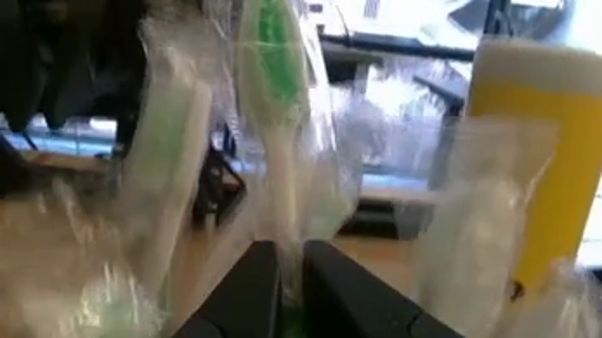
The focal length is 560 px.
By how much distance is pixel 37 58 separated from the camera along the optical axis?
9.77 inches

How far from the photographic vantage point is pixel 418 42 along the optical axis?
3.360 m

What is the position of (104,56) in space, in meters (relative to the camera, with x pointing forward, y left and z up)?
(0.255, 0.093, 0.053)

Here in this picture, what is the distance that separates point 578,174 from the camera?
0.403 metres

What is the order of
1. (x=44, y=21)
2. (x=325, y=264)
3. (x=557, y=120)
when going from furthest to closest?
(x=557, y=120)
(x=44, y=21)
(x=325, y=264)

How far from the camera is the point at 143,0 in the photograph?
26.1 cm

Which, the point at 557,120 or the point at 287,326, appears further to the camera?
the point at 557,120

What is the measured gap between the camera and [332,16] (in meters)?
3.312

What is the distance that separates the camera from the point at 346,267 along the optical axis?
0.091 m

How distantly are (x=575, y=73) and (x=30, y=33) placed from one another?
33.1 centimetres

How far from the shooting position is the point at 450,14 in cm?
332.4

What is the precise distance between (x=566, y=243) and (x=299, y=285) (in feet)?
1.233

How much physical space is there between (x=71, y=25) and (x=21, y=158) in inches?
13.60

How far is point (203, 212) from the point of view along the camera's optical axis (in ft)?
1.713

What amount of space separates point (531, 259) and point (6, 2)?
1.237 ft

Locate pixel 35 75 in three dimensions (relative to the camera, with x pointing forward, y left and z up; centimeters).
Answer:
(24.4, 12.2, 4.3)

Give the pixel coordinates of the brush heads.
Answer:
(259,26)

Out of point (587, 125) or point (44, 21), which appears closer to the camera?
point (44, 21)
